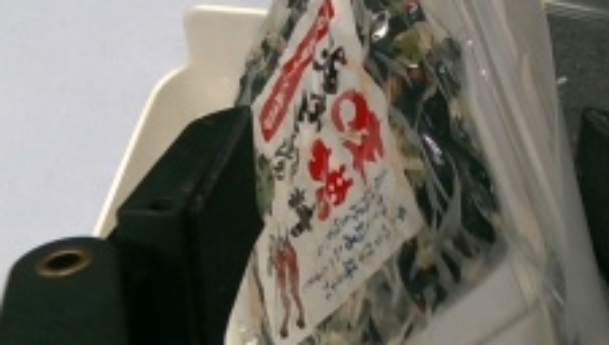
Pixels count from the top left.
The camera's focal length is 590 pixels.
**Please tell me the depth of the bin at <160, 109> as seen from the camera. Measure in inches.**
about 12.1 inches

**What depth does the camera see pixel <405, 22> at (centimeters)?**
about 16.0 centimeters

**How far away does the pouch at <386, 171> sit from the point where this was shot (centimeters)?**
about 16.6 centimeters

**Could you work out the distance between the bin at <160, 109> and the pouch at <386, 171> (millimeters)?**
about 175 millimeters

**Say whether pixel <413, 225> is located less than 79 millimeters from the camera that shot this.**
no

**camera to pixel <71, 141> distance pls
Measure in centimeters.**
about 35.8 centimeters

